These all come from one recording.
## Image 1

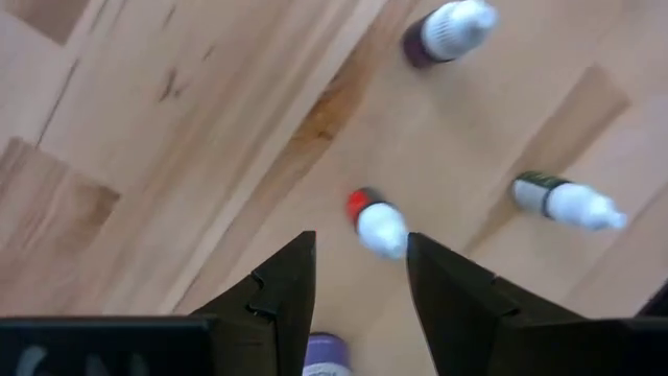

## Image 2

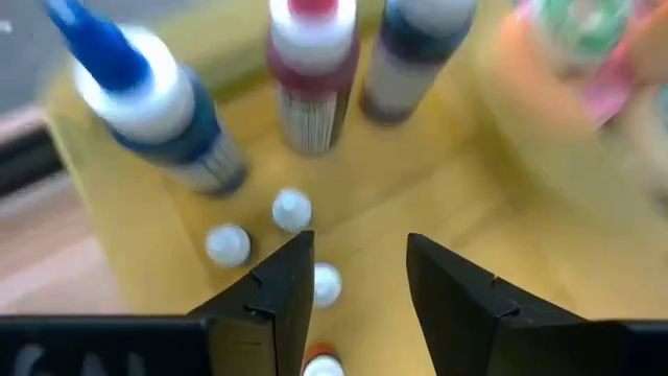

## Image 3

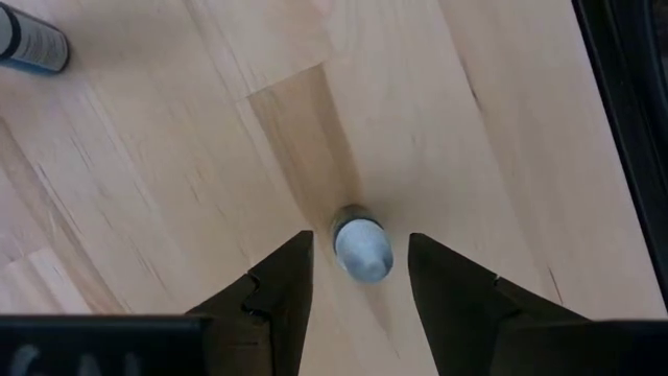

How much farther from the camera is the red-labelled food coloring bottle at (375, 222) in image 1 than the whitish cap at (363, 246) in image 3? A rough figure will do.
26mm.
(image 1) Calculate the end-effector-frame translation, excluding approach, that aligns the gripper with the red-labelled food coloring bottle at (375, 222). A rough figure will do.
Right: 4mm; up: 3mm.
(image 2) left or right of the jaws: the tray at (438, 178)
Right.
